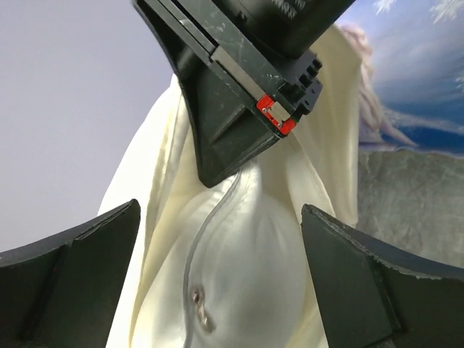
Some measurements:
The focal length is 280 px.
[INFO] the pillow at pixel (x=249, y=261) left or right of hand: Right
